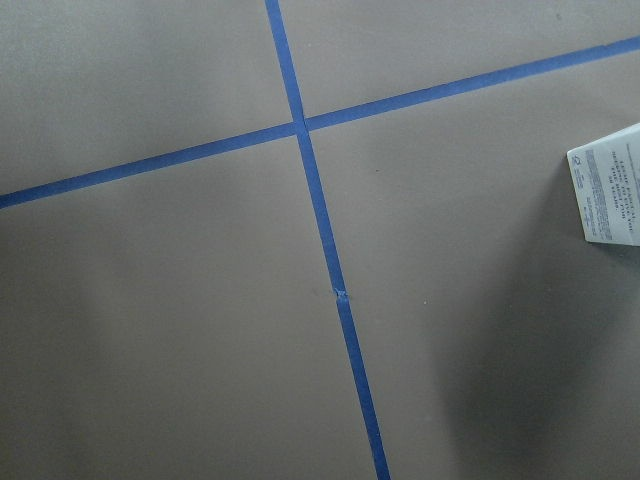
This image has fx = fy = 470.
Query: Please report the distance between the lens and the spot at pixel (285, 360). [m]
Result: 0.380 m
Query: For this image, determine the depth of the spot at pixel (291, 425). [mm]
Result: 383 mm
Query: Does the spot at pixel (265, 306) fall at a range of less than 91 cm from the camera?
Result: Yes
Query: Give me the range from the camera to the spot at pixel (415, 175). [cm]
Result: 36.8 cm
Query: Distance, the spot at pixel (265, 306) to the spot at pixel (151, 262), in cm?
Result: 10.0 cm
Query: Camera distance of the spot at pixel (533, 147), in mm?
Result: 362 mm
